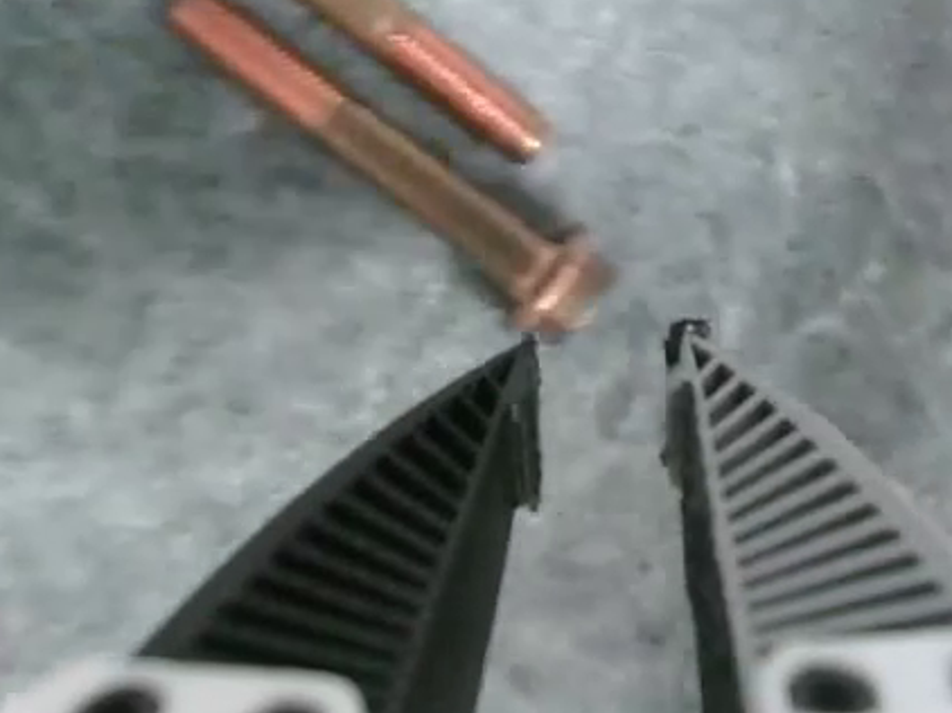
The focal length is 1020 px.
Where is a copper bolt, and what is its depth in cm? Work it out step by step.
Location: (551, 280)
Edge pixels: (176, 30), (590, 307)
Size in pixels = √((590 − 176)² + (307 − 30)²) = 498 px
Physical size ≈ 7.3 cm
Depth = focal length × physical size ÷ size in pixels = 1020 × 7.3 ÷ 498 = 15.0 cm
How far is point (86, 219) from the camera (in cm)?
14.9
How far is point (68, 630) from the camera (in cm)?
14.7
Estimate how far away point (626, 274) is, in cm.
16.6
